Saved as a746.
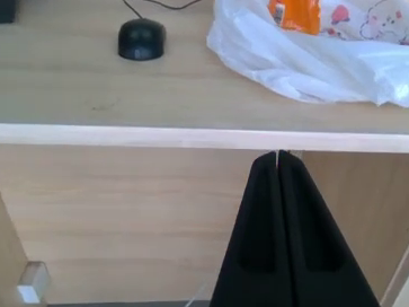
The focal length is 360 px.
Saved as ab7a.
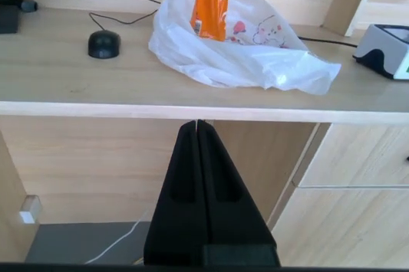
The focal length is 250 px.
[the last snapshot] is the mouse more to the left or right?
left

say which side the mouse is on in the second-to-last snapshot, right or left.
left

